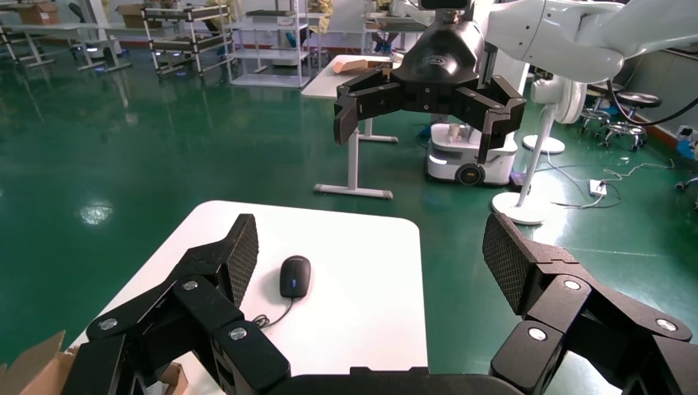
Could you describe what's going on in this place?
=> This looks like a robotics lab or workshop with a shiny green floor, white tables and shelving in the background. A black gripper frames the view over a white table with a computer mouse on it, and another black gripper on a white robot arm is visible further up. A white pedestal fan and some stools stand off to the right.
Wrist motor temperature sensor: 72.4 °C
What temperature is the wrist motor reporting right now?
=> 72.4 °C
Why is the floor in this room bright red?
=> It isn't red; the floor is green.
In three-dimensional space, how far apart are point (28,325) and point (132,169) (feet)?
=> about 5.1 feet
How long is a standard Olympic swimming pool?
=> 50 metres
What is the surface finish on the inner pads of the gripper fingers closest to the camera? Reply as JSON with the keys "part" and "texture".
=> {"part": "inner finger pads", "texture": "fine raised grid"}
